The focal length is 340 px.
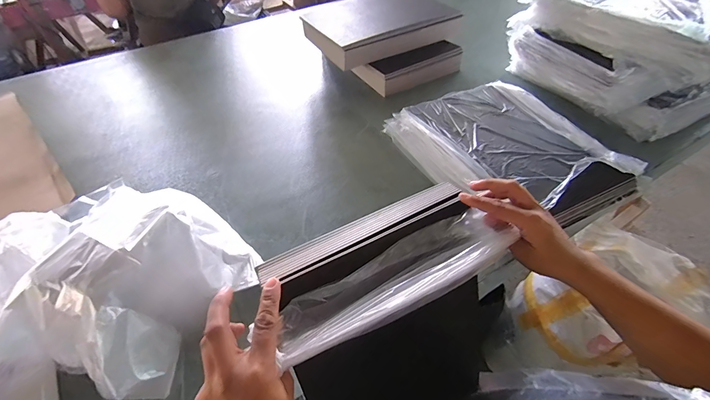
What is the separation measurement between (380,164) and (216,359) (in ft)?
1.703

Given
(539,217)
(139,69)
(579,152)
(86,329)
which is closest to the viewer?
(539,217)

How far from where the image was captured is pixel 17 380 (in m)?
0.427

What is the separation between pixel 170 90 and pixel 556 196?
97.0cm

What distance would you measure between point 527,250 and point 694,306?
3.173 feet

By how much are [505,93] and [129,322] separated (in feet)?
2.749

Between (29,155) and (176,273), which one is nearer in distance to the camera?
(176,273)

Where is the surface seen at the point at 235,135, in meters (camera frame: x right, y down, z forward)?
(-0.279, -0.152, 0.786)

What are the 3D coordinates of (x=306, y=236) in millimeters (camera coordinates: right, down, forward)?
(-84, 62, 579)

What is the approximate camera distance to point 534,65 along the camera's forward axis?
0.815 metres

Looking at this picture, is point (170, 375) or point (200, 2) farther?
point (200, 2)

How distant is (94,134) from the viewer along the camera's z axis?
31.67 inches

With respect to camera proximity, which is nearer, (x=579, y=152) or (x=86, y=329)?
(x=86, y=329)

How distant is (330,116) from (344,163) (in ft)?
0.551

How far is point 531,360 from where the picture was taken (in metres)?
1.087

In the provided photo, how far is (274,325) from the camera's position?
27.4 centimetres

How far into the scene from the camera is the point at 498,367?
1.156 metres

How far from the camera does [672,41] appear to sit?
0.623 m

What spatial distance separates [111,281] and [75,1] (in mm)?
1926

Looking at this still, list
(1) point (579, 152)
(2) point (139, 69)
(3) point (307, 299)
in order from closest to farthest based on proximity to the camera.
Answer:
(3) point (307, 299) < (1) point (579, 152) < (2) point (139, 69)

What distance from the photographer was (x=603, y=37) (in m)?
0.702

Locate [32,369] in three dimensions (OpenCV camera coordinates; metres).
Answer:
(-0.420, 0.220, 0.437)

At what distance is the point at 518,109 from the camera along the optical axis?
743mm
